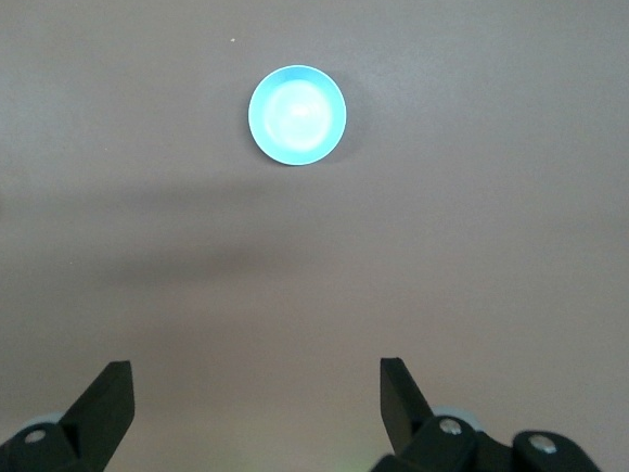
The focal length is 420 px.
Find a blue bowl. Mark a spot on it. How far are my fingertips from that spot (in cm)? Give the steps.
Where the fingertips would meet: pixel (257, 366), depth ≈ 16.4 cm
Blue bowl: pixel (297, 111), depth ≈ 54.9 cm
Ahead = object depth - fingertip depth = 54.9 - 16.4 = 38.5 cm
Right of the fingertips ≈ 2.8 cm
Down from the fingertips ≈ -19.3 cm
Total distance = √(ahead² + right² + down²) = √(38.5² + 2.8² + (-19.3)²) = 43.2 cm
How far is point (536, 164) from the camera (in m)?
0.552
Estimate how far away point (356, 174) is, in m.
0.565
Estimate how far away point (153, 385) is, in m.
0.633
